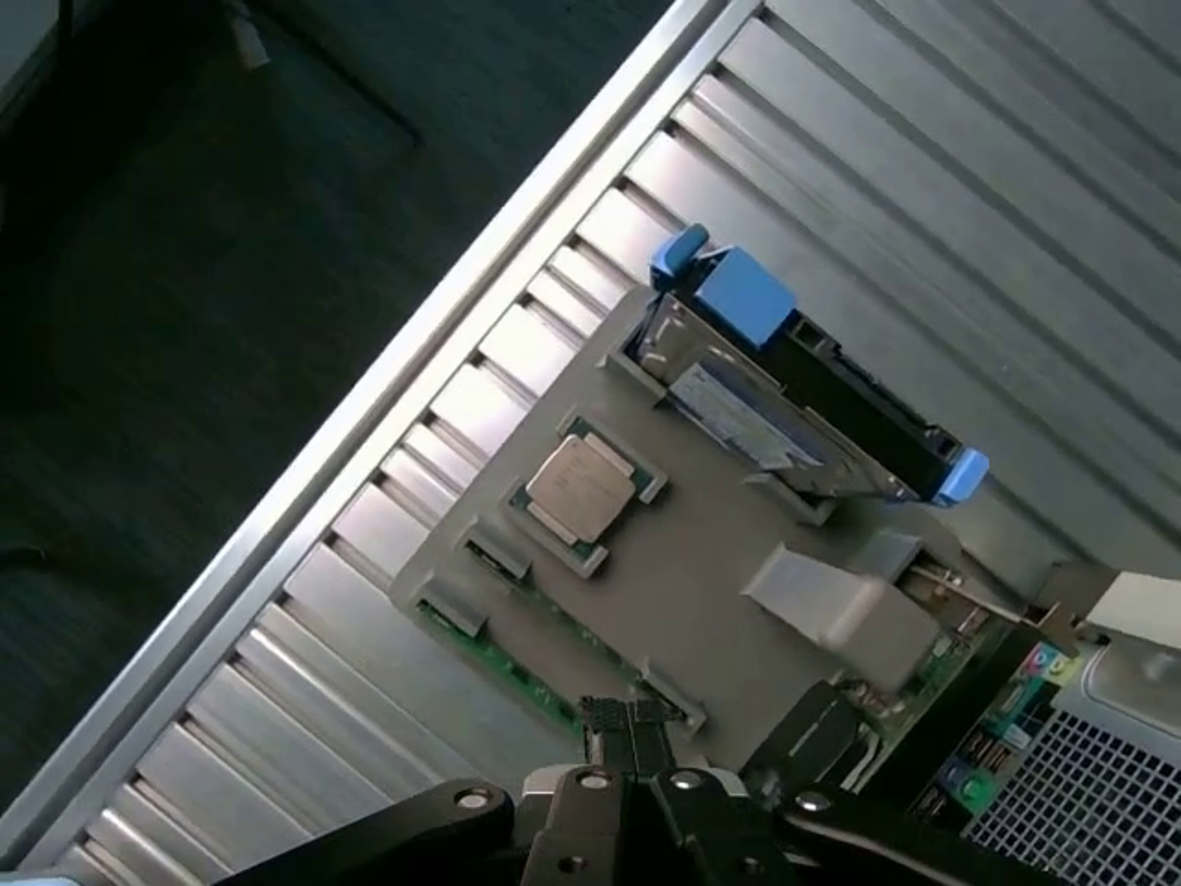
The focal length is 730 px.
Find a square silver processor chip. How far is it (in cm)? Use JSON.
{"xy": [580, 488], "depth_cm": 35.3}
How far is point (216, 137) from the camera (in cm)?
123.7
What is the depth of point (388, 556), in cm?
37.3
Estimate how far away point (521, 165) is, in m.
1.232
